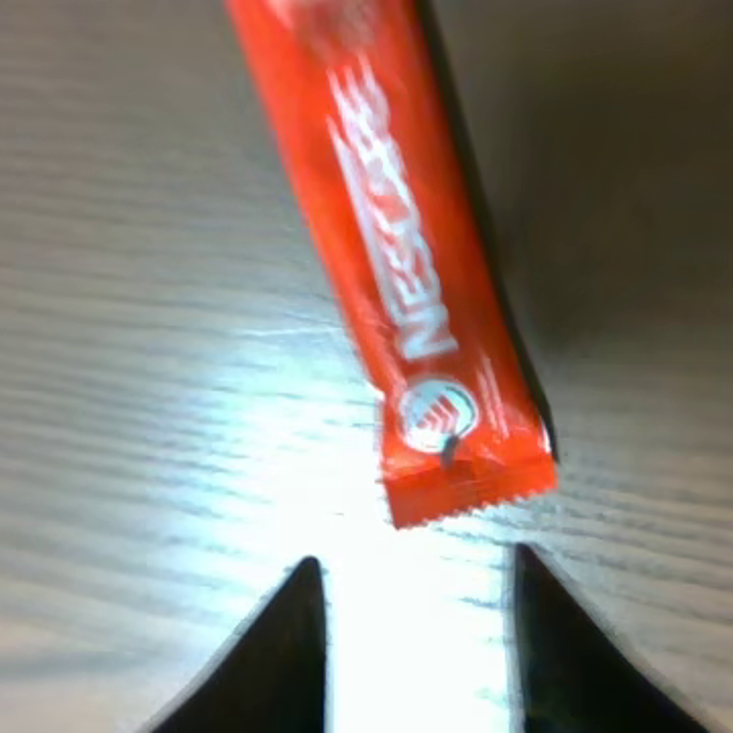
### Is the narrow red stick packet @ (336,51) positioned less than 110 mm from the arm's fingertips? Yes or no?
yes

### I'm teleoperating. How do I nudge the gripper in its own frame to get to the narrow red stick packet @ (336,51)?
left 10 mm; up 73 mm; forward 45 mm

